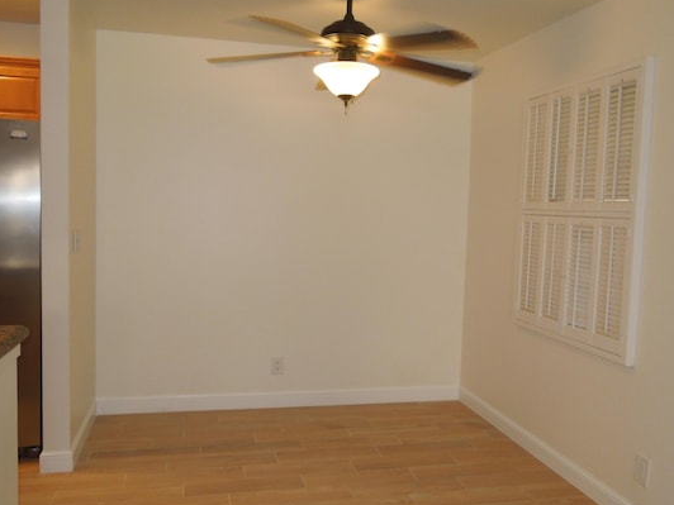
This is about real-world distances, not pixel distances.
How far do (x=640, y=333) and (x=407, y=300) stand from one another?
1.87 metres

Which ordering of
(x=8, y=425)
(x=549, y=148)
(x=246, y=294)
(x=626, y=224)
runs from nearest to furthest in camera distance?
(x=8, y=425) < (x=626, y=224) < (x=549, y=148) < (x=246, y=294)

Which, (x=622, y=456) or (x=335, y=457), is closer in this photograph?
(x=622, y=456)

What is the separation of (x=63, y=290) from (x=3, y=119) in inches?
36.7

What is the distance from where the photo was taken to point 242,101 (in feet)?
12.9

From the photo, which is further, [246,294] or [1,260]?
[246,294]

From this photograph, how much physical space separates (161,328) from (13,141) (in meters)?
1.51

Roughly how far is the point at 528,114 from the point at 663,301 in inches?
57.0

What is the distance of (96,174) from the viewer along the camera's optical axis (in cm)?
378

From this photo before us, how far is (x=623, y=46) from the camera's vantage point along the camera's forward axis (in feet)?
9.22

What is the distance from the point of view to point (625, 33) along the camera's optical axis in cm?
281

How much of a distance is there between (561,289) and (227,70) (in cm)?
253

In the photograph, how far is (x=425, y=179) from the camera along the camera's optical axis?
14.0ft

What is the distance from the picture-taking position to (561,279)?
3.17 meters

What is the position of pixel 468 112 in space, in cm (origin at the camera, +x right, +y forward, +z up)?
(97, 431, 104)

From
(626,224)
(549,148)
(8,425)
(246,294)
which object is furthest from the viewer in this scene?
(246,294)

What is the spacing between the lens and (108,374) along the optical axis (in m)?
3.91

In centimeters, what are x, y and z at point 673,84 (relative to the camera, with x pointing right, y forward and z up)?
(145, 251, 73)

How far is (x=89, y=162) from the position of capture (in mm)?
3546

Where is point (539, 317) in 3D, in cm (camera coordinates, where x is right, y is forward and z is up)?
(117, 337, -37)

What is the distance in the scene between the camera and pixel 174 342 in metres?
3.98

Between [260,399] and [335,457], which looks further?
[260,399]

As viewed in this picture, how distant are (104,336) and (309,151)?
186 cm
